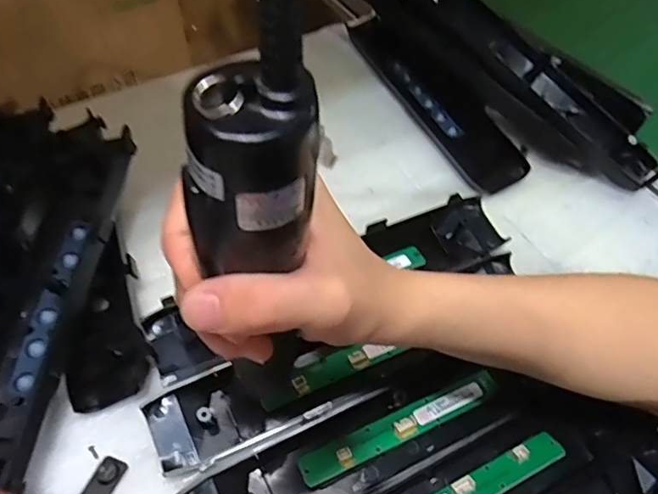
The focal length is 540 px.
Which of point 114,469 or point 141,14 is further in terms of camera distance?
point 141,14

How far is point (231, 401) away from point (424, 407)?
125 mm

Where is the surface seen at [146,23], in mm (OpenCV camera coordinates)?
(-341, -416, 1045)

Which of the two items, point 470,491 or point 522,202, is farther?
point 522,202

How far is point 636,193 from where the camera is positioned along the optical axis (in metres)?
0.464

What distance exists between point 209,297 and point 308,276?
0.035m

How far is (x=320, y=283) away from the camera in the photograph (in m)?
0.192

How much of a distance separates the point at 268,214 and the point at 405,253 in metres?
0.267

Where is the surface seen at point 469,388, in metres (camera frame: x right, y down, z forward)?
(0.093, 0.094, 0.347)

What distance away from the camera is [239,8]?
1169 mm

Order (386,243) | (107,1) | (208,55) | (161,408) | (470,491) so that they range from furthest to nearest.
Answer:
(208,55), (107,1), (386,243), (161,408), (470,491)

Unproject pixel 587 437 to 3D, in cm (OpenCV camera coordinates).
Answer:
(16.8, 12.4, 33.8)

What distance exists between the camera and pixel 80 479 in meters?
0.315

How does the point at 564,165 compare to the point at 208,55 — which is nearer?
the point at 564,165

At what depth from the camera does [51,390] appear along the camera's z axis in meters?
0.311

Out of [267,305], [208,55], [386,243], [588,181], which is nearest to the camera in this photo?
[267,305]

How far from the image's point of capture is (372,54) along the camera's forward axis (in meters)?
0.594

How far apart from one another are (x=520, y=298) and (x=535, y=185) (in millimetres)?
240

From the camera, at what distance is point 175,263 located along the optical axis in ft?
0.647

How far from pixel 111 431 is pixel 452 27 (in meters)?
0.430

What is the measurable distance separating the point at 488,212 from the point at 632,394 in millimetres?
200

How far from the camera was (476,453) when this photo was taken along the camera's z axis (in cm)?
33.2

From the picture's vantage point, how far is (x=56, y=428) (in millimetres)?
329
